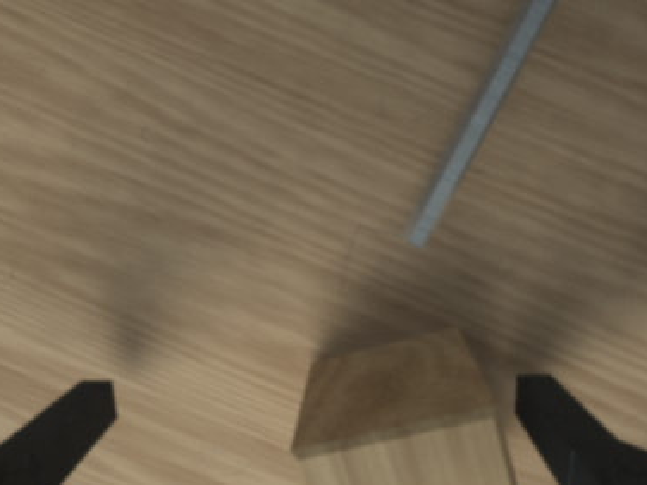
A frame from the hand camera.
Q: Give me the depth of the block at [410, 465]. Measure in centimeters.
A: about 7.9 cm
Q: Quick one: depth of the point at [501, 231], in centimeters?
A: about 10.7 cm
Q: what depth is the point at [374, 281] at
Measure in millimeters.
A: about 112 mm
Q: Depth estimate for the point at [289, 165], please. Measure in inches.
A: about 4.3 in
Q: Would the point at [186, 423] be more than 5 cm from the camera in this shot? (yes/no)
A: yes
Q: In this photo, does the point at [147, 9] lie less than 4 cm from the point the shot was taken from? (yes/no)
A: no
